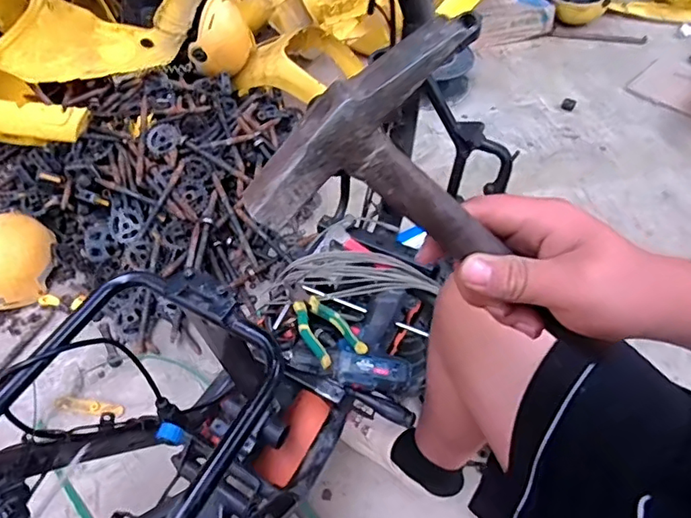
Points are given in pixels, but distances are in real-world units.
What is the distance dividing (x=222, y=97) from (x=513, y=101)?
105.9 centimetres

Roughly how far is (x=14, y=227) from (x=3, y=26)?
72.6 centimetres

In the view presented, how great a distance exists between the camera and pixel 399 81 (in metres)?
0.22

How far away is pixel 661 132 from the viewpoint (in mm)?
1927

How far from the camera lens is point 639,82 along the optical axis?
210.7 centimetres

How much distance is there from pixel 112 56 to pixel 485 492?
1.58m

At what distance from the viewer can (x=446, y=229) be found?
0.28 meters

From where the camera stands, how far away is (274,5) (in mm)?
2072

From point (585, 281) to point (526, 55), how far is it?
213.0cm

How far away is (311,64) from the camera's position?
200.0 centimetres

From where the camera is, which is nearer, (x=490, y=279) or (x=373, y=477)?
(x=490, y=279)

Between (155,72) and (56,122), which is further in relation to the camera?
(155,72)

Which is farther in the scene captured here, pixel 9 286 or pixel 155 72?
pixel 155 72

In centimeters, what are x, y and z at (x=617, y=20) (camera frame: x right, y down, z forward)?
(117.3, -103.4, 239.1)

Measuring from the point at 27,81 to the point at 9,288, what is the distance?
629 millimetres

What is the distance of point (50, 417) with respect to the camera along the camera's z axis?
108.1 cm

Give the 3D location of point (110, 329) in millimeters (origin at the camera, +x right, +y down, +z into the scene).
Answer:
(-562, 168, 1213)

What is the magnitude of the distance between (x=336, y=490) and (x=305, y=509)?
0.07 m

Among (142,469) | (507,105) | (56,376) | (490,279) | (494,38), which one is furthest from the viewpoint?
(494,38)

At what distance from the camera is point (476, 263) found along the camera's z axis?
29.2 centimetres

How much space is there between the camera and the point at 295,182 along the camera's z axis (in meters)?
0.24

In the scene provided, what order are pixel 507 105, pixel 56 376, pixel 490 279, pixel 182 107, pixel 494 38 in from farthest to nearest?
pixel 494 38, pixel 507 105, pixel 182 107, pixel 56 376, pixel 490 279

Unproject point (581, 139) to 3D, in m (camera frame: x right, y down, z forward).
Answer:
(0.765, -0.390, 1.789)
